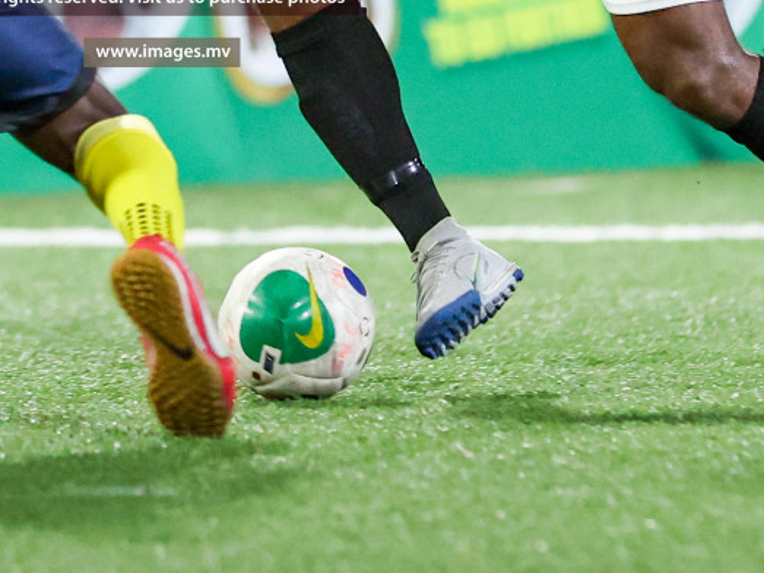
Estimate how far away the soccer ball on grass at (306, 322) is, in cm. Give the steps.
Opposite edges: (217, 322), (375, 322)
True span ≈ 30.3 cm
Span in pixels = 375 - 217 = 158 px
Focal length ≈ 5320 px
Distance = focal length × true span / span in pixels = 5320 × 30.3 / 158 = 1020.2 cm
